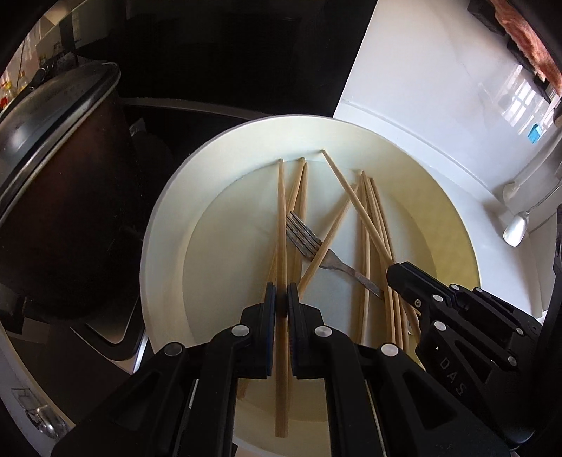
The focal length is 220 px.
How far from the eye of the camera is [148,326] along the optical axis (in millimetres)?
89

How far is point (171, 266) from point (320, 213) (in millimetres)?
143

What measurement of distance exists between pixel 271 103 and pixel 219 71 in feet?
0.32

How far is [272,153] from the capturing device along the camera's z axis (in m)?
0.21

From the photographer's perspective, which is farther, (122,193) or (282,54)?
(282,54)

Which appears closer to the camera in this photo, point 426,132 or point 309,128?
point 309,128

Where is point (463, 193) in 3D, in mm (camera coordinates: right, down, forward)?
(398, -92, 340)

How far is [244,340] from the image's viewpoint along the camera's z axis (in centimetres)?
7.4

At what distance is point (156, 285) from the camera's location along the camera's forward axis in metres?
0.11

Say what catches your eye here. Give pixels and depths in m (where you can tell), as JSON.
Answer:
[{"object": "wide cream bowl", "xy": [158, 229], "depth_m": 0.121}, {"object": "white counter", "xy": [422, 88], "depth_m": 0.239}, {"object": "glass lid", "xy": [36, 126]}, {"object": "metal fork", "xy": [306, 243], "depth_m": 0.183}]

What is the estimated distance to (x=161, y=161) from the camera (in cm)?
18.1

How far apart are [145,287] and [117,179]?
0.07m

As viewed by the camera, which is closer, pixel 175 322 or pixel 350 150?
pixel 175 322

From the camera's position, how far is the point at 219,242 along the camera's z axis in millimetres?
178

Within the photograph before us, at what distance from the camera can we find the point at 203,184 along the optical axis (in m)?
0.17

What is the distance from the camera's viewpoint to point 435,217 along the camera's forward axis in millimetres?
203

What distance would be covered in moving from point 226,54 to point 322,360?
13.73 inches

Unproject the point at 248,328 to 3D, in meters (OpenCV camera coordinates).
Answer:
(-0.013, 0.037, 0.080)
